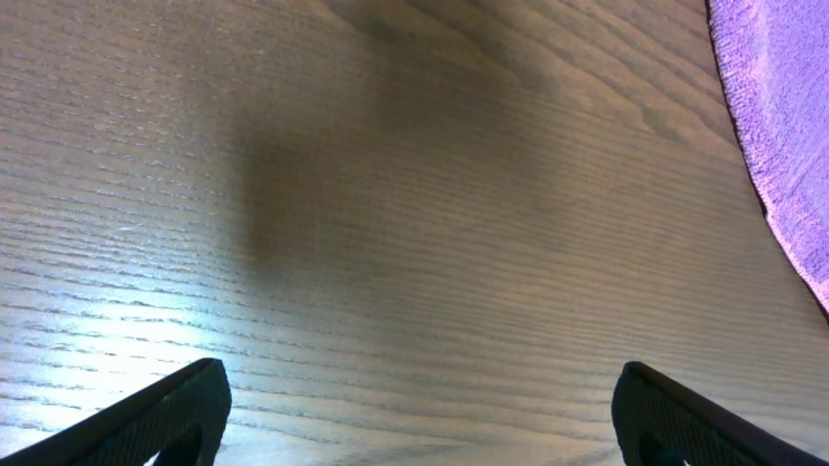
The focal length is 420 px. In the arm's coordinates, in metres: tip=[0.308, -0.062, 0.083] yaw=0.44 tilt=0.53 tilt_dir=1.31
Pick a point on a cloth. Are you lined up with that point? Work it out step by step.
Cloth: pixel (770, 33)
Spot straight below the gripper: (338, 298)
Offset right in the picture ≈ 0.262 m
Offset up in the picture ≈ 0.150 m
Picture right, in the arm's axes = (cos(yaw), sin(yaw)) = (cos(0.44), sin(0.44)) = (0.905, 0.426)
Picture up, in the arm's axes = (-sin(yaw), cos(yaw)) = (-0.426, 0.905)
Move = offset right × picture right + offset up × picture up = 0.262 × (0.905, 0.426) + 0.150 × (-0.426, 0.905) = (0.173, 0.247) m
New position = tip + move = (0.308, -0.062) + (0.173, 0.247) = (0.481, 0.185) m
Length of the move = √(0.173² + 0.247²) = 0.302 m
Lined up (within 0.02 m)? 0.302 ≥ 0.02, so no
